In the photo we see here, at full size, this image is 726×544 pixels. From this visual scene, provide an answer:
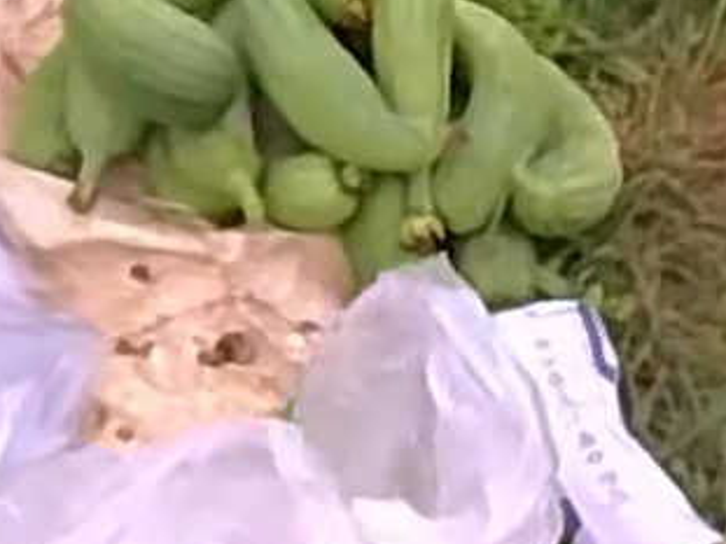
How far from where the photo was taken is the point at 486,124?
1.028m

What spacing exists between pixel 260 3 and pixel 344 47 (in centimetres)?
6.4

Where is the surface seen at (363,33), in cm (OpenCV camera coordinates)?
(0.0, -14.3, 105.2)

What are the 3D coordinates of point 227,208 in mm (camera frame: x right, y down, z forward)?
(-77, -37, 1025)

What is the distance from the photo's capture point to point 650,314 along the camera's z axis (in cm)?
102.5

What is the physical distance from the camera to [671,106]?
1.151 meters

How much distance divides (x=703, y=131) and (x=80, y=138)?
1.305 feet

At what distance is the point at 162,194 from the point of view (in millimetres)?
1085

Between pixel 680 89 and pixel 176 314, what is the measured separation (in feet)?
1.222

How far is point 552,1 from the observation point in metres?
1.153

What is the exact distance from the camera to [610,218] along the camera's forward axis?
107.6 cm

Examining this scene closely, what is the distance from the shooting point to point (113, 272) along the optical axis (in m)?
1.054

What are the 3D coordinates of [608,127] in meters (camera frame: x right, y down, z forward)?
(0.155, -0.092, 1.099)

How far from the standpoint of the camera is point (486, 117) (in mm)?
1031

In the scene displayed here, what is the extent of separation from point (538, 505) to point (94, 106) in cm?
67.6

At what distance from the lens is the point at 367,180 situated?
1.012 meters
